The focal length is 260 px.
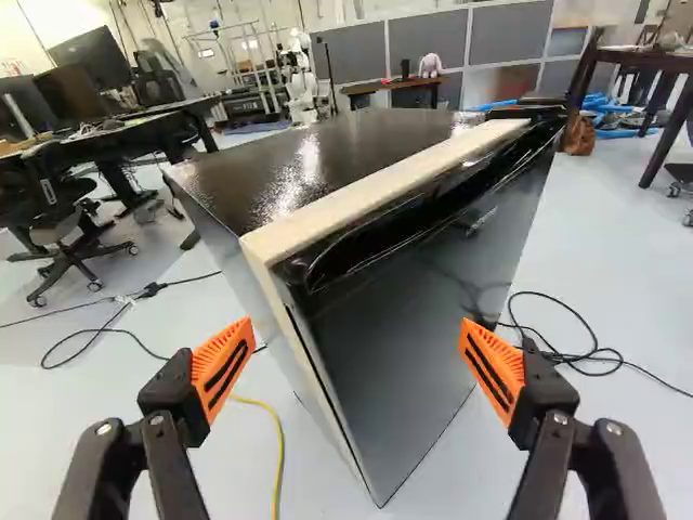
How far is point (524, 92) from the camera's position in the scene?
114.60 inches

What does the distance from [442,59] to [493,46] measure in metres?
0.53

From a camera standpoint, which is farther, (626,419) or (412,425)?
(626,419)

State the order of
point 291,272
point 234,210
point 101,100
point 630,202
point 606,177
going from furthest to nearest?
point 606,177 → point 630,202 → point 101,100 → point 234,210 → point 291,272

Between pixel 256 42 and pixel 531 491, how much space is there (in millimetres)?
7436

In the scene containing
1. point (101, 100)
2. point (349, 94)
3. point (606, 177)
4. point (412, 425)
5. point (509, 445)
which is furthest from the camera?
point (349, 94)

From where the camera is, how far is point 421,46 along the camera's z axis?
272.2 cm

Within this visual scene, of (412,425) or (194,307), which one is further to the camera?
(194,307)

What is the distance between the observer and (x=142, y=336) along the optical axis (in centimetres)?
119.9

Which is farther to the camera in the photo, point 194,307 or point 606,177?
point 606,177

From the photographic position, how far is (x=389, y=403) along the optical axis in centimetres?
34.7

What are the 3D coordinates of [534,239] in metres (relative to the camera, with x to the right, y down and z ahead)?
(0.968, -0.167, 1.407)

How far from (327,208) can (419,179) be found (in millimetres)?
93

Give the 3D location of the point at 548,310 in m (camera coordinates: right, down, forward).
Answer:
(0.783, 0.164, 1.053)

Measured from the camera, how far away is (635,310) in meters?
1.00

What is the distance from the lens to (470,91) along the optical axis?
2945 mm

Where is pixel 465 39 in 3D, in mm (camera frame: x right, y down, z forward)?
(1131, -2426, 2661)

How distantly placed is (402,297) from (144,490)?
103.1 centimetres

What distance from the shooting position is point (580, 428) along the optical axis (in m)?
0.10

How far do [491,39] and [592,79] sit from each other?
123.6 centimetres

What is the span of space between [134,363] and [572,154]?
3374 mm

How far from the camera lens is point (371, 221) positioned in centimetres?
20.3

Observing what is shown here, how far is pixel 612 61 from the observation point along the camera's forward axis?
70.80 inches
